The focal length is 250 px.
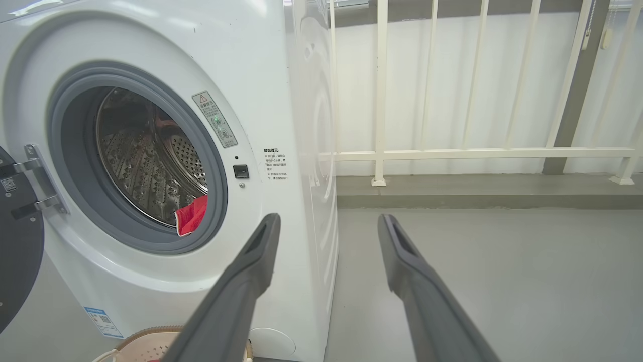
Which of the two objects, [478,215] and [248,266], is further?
[478,215]

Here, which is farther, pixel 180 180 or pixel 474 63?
pixel 474 63

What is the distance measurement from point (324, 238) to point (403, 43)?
3.517 ft

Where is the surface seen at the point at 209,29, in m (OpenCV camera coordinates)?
(-0.133, -0.204, 0.289)

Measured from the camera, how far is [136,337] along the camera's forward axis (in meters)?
0.500

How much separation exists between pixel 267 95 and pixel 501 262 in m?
0.927

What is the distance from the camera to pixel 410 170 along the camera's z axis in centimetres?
141.0

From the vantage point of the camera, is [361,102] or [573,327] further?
[361,102]

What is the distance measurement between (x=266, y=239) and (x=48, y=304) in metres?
1.214

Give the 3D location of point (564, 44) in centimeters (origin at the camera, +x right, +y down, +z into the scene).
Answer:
(110.0, -69.8, 103.2)

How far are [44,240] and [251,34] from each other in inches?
24.09

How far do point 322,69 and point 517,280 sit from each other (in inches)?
33.04

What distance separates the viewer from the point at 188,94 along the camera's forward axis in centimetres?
34.4

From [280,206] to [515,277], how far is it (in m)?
0.817

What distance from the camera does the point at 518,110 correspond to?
1.082 m

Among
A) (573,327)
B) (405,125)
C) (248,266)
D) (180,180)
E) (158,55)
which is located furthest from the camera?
(405,125)

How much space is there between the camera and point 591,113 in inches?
43.52

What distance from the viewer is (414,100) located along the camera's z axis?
4.006 feet

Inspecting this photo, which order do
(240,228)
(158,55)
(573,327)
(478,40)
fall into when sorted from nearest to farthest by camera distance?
(158,55) → (240,228) → (573,327) → (478,40)

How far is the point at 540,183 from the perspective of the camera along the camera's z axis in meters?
1.200

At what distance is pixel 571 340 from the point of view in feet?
1.821

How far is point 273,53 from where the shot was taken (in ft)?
0.952

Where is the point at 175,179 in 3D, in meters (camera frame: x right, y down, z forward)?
(-0.480, -0.070, 0.809)
